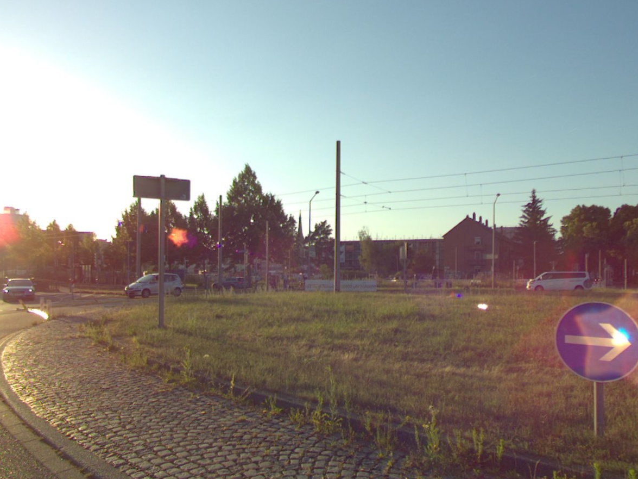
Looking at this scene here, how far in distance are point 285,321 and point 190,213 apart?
65.5m

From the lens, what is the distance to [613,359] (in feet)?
23.3

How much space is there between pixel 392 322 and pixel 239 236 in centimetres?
5584

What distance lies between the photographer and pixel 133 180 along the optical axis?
11057 millimetres

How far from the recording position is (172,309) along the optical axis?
55.0 feet

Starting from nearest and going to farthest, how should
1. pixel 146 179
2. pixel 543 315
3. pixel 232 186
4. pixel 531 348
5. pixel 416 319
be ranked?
pixel 531 348
pixel 146 179
pixel 416 319
pixel 543 315
pixel 232 186

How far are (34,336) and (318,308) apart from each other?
7.69 meters

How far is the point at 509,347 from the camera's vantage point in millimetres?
8161

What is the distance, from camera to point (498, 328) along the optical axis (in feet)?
35.5

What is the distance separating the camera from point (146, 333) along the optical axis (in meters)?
10.3

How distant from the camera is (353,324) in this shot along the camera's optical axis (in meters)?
11.2

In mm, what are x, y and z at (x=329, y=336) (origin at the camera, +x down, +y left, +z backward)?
(1628, -169, -9332)

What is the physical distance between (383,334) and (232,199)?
60.1 metres

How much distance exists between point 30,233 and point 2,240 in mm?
11871

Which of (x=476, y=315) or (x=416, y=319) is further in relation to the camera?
(x=476, y=315)

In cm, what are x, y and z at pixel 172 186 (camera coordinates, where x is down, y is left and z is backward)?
(-112, 315, -1151)

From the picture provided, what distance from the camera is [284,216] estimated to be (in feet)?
225

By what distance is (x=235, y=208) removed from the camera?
69.7 metres

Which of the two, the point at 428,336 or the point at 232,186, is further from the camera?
the point at 232,186

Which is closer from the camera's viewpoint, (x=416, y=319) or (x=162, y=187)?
(x=162, y=187)

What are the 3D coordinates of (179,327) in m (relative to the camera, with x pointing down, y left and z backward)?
(1.79, 2.94, -11.16)

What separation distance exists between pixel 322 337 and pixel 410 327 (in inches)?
97.9

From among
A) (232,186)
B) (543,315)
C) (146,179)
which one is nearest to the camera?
(146,179)
